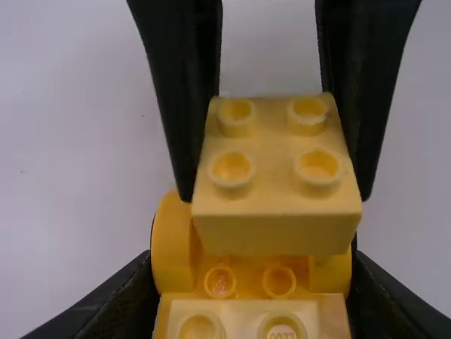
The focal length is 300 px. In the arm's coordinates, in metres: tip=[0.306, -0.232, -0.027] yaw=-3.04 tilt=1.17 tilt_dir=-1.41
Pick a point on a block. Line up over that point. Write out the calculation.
Block: at (277, 189)
Spot straight below the gripper: (249, 267)
Offset right in the image ~ 0.012 m
Offset up in the image ~ -0.001 m
Image right, in the arm's axes = (cos(yaw), sin(yaw)) = (cos(-3.04), sin(-3.04)) = (-0.995, -0.101)
Image up, in the arm's axes = (-sin(yaw), cos(yaw)) = (0.101, -0.995)
Move = offset right * image right + offset up * image up = 0.012 * (-0.995, -0.101) + (-0.001) * (0.101, -0.995) = (-0.012, 0.000) m
New position = tip + move = (0.306, -0.232) + (-0.012, 0.000) = (0.294, -0.232) m
Length of the move = sqrt((-0.012)**2 + 0.000**2) = 0.012 m
Lined up already (within 0.02 m)? 0.012 < 0.02, so yes
